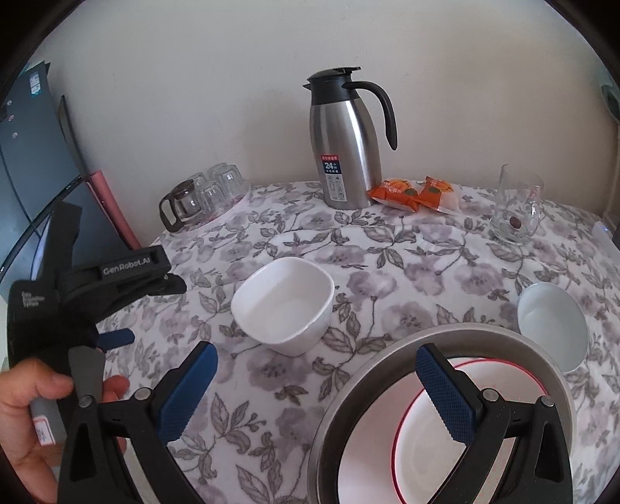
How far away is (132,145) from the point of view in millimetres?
706

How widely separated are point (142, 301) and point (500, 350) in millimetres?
598

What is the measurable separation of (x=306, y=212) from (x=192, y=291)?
274 mm

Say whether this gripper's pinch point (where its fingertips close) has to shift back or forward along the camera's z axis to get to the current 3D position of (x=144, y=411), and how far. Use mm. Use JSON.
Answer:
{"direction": "back", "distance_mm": 75}

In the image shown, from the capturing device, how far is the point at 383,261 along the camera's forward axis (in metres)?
0.337

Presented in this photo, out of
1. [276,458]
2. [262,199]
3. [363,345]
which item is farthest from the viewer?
[262,199]

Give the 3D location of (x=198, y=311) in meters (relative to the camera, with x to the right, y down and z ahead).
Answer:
(-0.190, 0.062, 0.354)

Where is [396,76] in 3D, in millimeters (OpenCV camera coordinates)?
(172, -411, 347)

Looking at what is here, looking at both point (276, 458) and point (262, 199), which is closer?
point (276, 458)

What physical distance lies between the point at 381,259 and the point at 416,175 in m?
0.299

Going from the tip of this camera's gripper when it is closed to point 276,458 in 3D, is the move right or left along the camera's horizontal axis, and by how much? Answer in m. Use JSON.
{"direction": "left", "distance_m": 0.040}

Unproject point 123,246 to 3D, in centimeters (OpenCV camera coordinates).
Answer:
(-119.6, -16.6, 112.9)

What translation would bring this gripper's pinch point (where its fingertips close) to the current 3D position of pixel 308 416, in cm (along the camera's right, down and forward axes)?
(-0.7, 11.0, 8.3)

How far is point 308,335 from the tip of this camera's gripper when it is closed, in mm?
110

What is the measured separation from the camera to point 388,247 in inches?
13.68

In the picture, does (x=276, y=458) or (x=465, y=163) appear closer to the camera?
(x=276, y=458)

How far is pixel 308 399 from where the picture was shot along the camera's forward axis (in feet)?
0.743

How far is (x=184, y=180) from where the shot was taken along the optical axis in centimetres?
76.4

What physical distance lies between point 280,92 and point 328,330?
546 mm

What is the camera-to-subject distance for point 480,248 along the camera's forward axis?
303 millimetres

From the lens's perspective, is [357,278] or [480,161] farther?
[480,161]

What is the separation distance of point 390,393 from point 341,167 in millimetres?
365

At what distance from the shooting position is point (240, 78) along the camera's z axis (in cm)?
44.2

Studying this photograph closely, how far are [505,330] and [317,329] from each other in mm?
190

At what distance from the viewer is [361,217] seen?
42.9cm

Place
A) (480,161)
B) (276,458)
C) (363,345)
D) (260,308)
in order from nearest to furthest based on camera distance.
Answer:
(276,458)
(363,345)
(260,308)
(480,161)

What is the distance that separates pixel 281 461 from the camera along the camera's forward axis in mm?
181
